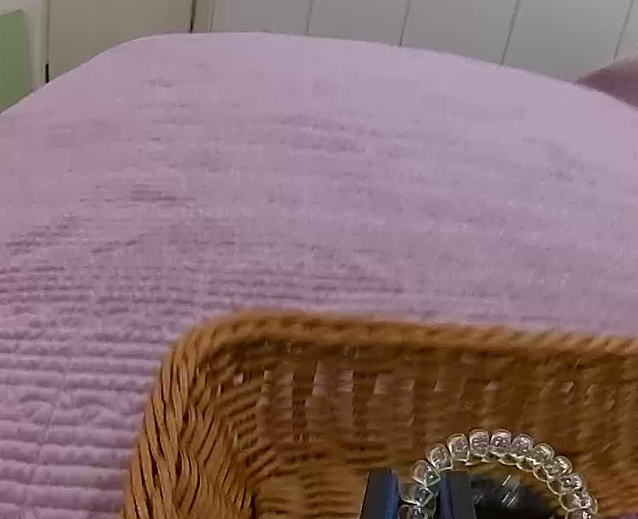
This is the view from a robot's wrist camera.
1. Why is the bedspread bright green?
It isn't; it's pinkish-purple.
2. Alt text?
A brown woven basket sits on a pinkish-purple ribbed cover, with a clear coiled ring near the dark gripper.
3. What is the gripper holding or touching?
The dark gripper jaws are at a clear coiled ring and appear to be touching it.
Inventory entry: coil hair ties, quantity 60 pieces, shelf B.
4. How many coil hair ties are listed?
60 pieces
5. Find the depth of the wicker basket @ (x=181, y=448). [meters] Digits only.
0.146
